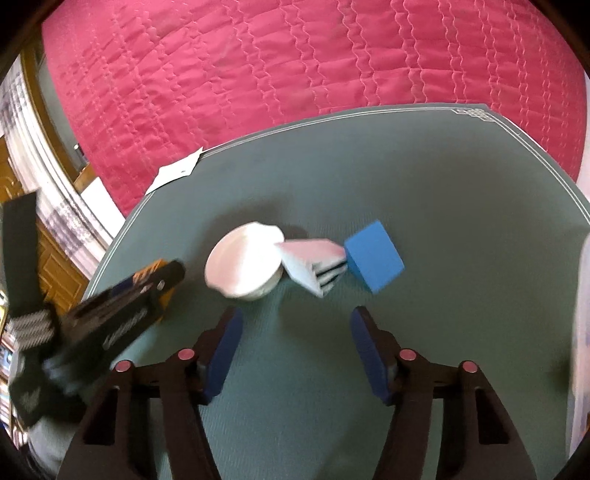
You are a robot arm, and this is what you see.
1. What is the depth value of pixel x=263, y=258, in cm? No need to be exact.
16 centimetres
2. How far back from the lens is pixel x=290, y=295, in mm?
158 millimetres
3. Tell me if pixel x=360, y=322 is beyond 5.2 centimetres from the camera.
yep
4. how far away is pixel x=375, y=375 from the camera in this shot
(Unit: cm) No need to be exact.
7 centimetres
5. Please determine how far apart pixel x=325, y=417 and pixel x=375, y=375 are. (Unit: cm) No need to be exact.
5 centimetres
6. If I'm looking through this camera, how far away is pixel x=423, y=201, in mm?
175 millimetres
